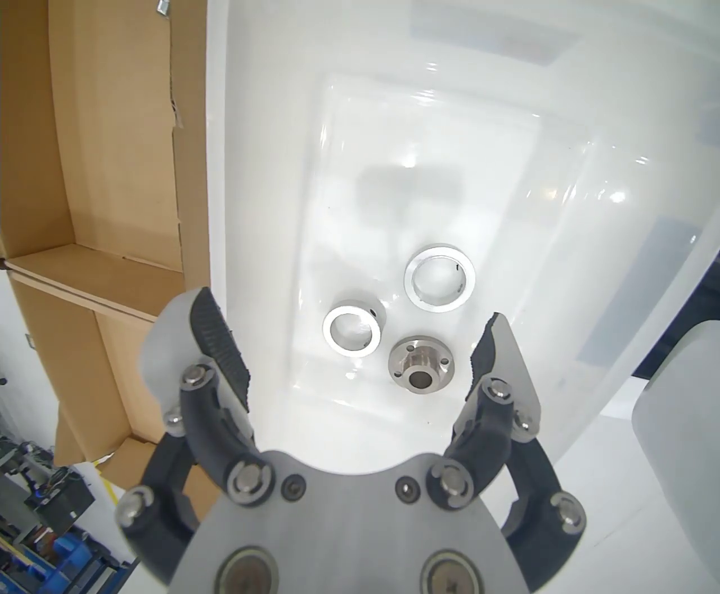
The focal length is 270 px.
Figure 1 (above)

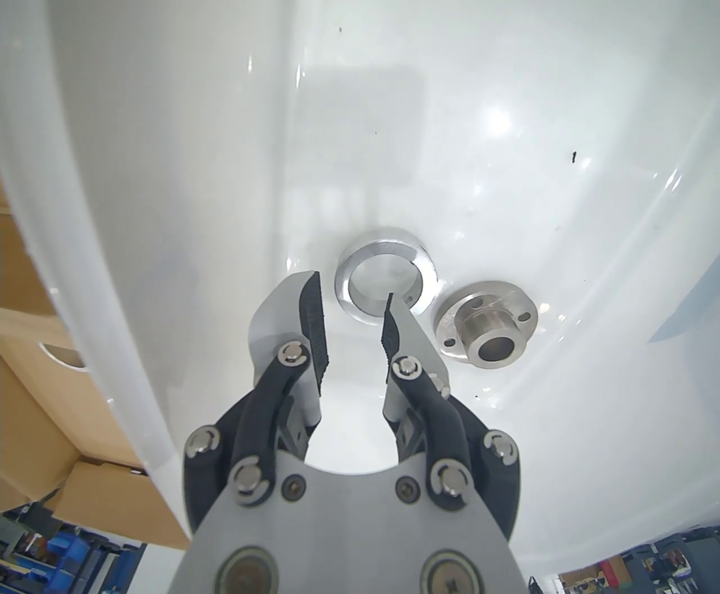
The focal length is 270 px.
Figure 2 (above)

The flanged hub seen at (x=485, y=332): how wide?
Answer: 4.7 centimeters, roughly.
